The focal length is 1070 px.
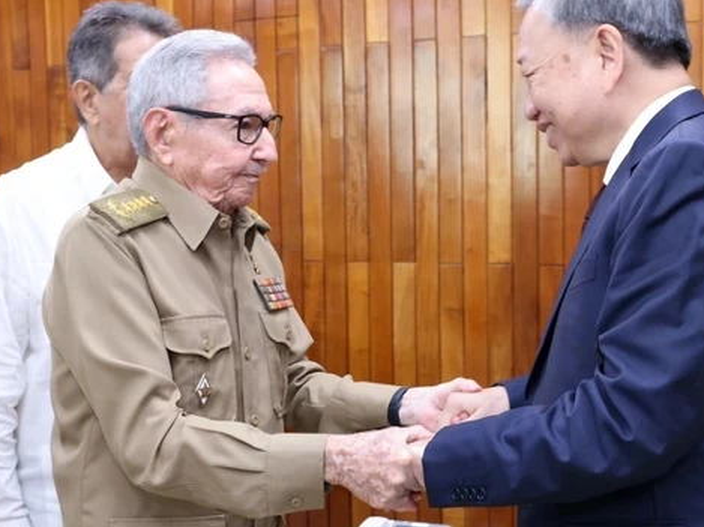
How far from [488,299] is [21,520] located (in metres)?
1.68

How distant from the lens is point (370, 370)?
12.0ft

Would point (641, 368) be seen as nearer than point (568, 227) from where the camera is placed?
Yes

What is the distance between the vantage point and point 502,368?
3.42 m

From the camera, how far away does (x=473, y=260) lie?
3457 millimetres

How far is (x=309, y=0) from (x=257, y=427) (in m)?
2.17

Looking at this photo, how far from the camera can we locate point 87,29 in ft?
8.27

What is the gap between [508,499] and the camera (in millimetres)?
1508

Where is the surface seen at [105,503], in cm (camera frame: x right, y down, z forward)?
(-41, 40, 178)

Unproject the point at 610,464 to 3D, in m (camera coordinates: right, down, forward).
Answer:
(0.35, 0.28, 1.44)

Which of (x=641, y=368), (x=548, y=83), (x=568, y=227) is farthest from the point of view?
(x=568, y=227)

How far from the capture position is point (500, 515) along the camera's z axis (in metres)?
3.39

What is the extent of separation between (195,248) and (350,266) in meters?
1.84

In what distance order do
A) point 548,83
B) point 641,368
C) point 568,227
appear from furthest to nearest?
point 568,227 → point 548,83 → point 641,368

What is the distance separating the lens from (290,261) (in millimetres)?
3802

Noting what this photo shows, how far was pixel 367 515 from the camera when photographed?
3619 millimetres

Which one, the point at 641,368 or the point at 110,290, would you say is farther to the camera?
the point at 110,290

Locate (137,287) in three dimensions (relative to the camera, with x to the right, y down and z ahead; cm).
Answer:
(-34, 4, 175)

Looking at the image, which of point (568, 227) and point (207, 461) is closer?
point (207, 461)

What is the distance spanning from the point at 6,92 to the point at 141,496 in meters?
3.02

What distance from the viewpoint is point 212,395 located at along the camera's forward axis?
1.82 meters

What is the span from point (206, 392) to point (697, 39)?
77.9 inches

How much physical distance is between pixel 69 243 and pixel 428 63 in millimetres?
1960
